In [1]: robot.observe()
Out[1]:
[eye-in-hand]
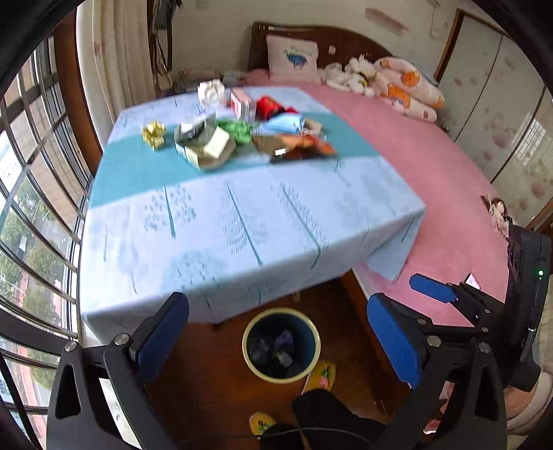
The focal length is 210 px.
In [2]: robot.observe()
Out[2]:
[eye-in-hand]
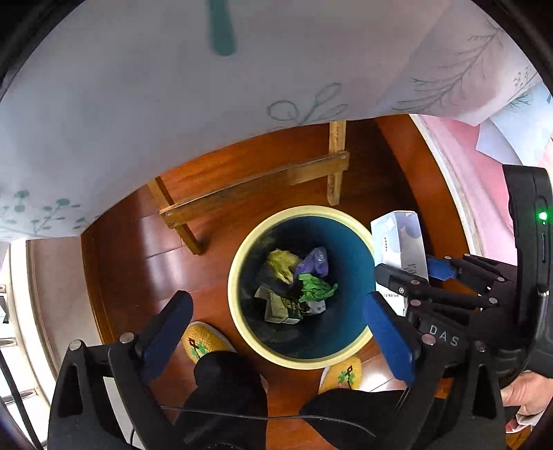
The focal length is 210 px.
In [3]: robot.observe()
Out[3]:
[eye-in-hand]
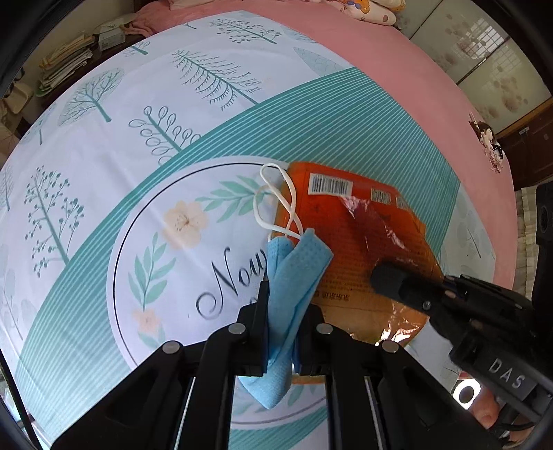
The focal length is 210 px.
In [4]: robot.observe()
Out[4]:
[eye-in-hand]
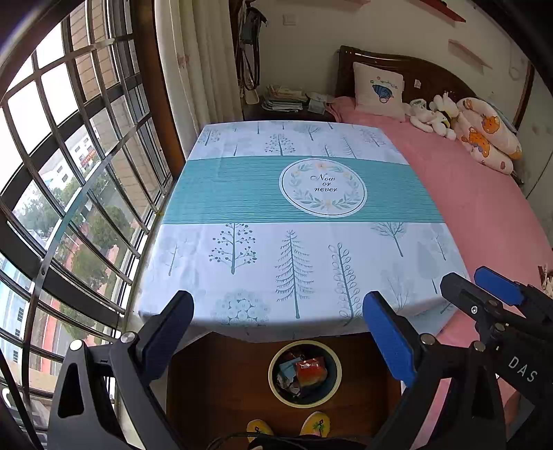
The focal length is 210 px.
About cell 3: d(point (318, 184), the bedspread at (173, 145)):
113 millimeters
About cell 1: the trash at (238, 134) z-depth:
366 millimeters
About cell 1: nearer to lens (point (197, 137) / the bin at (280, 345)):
point (197, 137)
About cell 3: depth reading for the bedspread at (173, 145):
141 millimeters
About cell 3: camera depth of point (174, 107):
148 millimeters
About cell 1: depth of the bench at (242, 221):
300 millimeters
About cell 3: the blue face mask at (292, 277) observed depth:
85 millimeters
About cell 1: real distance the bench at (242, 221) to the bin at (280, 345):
633 millimeters
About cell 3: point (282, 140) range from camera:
162 millimeters
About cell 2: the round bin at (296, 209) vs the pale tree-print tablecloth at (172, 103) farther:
the round bin
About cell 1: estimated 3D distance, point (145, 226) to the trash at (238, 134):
235 millimeters
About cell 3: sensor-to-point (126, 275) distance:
115 millimeters
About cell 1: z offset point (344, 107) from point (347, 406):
341 millimeters
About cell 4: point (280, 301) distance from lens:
314 millimeters
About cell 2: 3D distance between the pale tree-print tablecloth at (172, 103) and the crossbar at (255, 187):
363 millimeters
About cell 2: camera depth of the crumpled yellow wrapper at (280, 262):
418 millimeters
